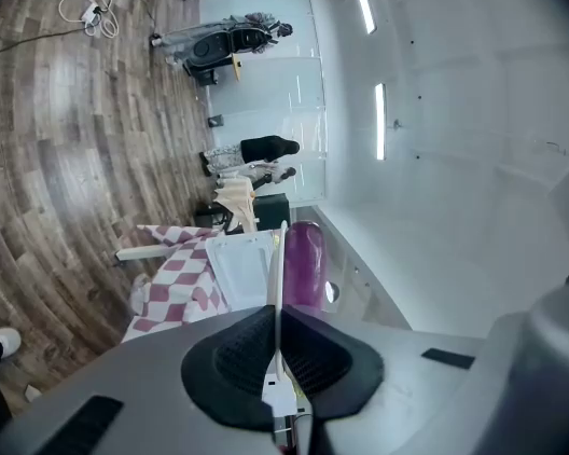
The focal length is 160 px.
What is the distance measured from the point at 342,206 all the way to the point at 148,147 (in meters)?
3.882

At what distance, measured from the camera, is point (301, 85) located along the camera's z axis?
8.963 ft

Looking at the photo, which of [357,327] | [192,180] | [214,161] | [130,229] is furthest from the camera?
[214,161]

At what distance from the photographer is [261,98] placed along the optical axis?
2718mm

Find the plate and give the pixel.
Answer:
[277, 274]

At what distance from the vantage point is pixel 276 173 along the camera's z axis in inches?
116.90

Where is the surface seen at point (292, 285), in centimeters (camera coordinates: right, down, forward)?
(0.7, 5.1, 14.0)

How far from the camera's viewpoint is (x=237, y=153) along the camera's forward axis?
235.0 centimetres

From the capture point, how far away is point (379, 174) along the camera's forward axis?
3.407 m

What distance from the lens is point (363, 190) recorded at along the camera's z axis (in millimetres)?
3951

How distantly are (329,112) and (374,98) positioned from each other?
3.417 feet

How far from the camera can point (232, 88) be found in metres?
2.512

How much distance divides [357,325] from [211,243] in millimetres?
515

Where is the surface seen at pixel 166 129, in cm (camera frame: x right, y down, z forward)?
(-121.4, -101.7, 129.2)

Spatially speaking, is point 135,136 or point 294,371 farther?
point 135,136

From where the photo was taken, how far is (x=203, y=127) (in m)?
2.337

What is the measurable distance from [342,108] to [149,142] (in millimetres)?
3727

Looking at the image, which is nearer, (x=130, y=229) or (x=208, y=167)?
(x=130, y=229)

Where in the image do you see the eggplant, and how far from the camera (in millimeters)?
[304, 260], 142 millimeters
